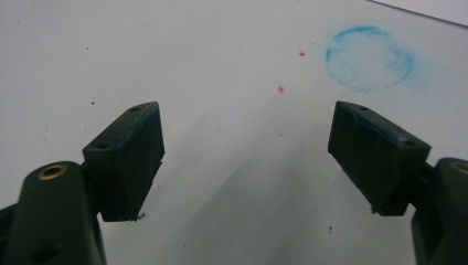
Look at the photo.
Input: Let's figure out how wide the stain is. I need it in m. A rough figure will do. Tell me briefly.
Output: The real-world width of the stain is close to 0.05 meters.
